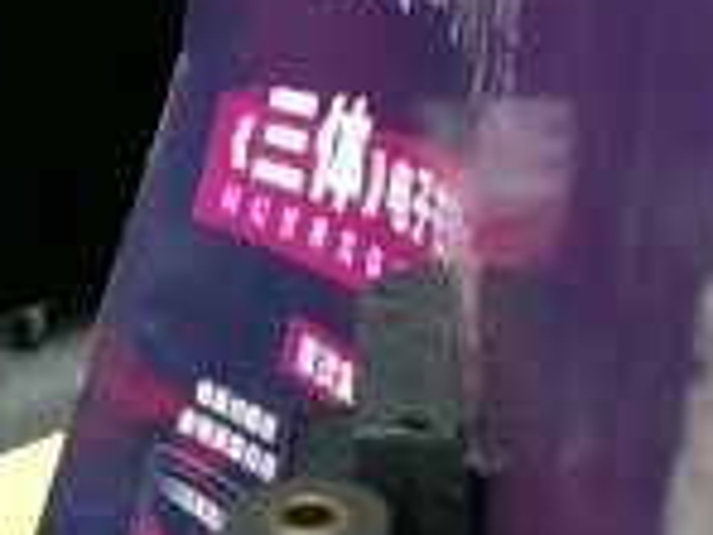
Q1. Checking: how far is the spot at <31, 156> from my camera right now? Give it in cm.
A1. ~138.5cm

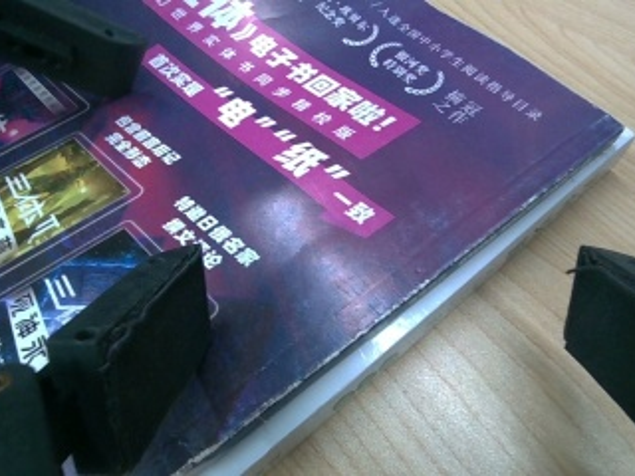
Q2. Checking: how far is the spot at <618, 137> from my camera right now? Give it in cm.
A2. ~12.1cm

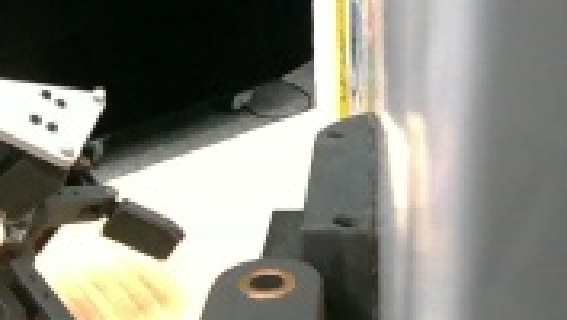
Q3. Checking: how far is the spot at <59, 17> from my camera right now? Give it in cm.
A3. ~140.2cm

